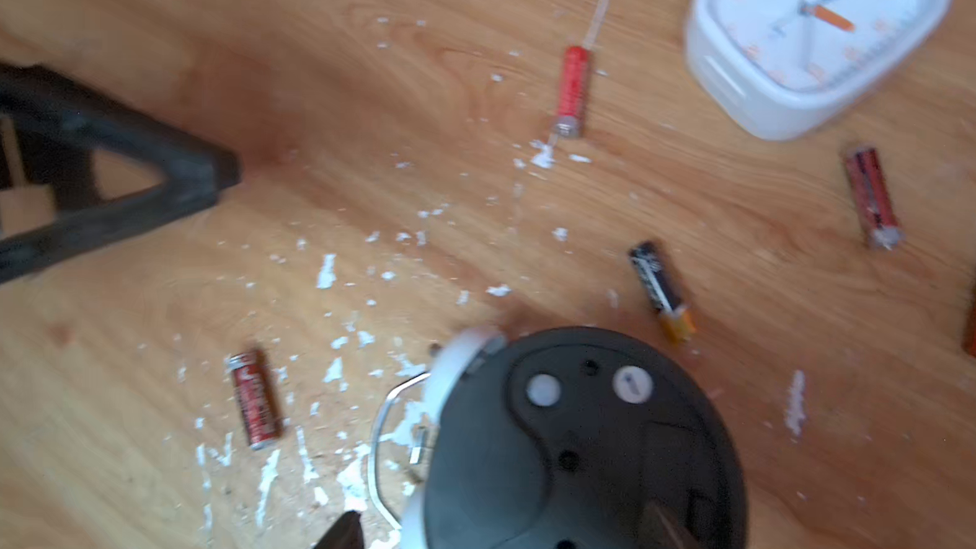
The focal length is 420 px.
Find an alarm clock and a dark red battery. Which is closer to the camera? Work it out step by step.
Alarm clock: at (814, 7), depth: about 19.8 cm
Dark red battery: at (575, 72), depth: about 23.4 cm
Depths: 19.8 < 23.4
Closer: alarm clock
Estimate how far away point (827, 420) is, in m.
0.20
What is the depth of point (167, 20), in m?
0.29
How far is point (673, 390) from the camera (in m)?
0.16
